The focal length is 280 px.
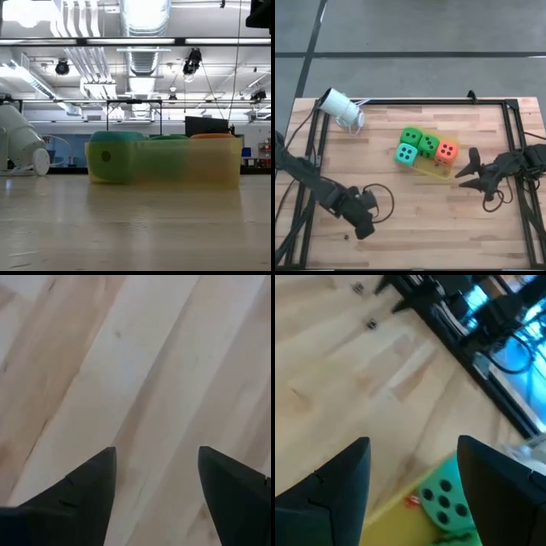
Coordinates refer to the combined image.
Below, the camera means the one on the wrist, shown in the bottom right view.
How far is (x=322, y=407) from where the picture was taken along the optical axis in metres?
0.339

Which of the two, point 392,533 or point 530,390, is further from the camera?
point 530,390

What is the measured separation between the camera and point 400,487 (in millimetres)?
365

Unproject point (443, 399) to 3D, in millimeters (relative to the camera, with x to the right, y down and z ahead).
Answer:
(64, -22, 550)

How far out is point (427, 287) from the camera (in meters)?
0.414

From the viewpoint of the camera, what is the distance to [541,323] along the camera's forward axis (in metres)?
3.884

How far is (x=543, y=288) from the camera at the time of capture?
0.557 meters

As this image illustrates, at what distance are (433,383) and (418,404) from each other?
3.42 inches

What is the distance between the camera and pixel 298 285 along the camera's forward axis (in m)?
0.413

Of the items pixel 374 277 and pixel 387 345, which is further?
pixel 374 277

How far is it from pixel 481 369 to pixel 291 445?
0.525m

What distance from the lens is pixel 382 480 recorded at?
0.351 metres

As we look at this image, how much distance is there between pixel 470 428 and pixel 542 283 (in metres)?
0.317

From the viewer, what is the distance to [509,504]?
7.1cm

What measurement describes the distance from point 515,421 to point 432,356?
0.285 m

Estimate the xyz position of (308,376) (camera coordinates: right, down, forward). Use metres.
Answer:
(-0.129, -0.043, 0.346)

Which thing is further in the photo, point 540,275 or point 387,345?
point 540,275
